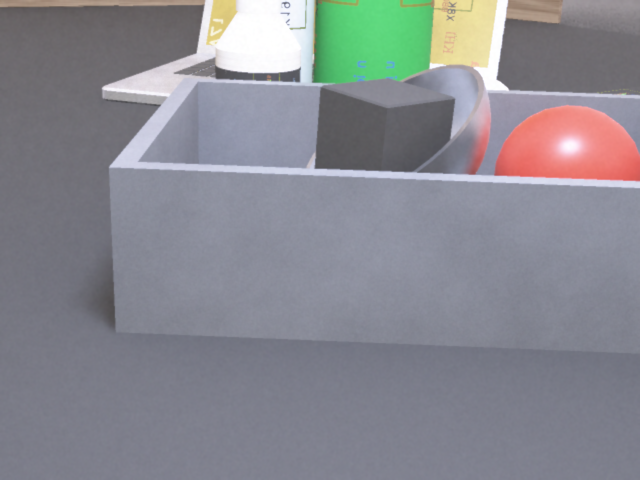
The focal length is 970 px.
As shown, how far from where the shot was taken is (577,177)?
1.619ft

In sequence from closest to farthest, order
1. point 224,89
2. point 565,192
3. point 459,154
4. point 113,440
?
point 113,440
point 565,192
point 459,154
point 224,89

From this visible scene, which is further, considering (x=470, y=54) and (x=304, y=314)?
(x=470, y=54)

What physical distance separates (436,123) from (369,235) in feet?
0.256

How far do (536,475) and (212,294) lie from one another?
159 mm

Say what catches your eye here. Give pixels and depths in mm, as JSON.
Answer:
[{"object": "block", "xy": [381, 125], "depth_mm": 436}]

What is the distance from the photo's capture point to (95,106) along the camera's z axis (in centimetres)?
84.9

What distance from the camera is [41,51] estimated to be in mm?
1106

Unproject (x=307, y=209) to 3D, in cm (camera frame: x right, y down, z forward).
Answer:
(-0.5, -1.3, 40.6)

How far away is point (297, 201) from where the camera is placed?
0.405 meters

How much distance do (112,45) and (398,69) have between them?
56.4 centimetres

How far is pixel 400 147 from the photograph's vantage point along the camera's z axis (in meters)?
0.445

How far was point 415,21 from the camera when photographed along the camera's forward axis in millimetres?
695

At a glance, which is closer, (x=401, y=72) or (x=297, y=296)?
(x=297, y=296)

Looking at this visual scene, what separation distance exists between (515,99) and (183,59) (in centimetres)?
52.0

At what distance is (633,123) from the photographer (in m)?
0.583

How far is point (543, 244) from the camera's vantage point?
40.9 cm

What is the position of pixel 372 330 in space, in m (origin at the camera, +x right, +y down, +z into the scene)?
(0.023, 0.039, 0.424)
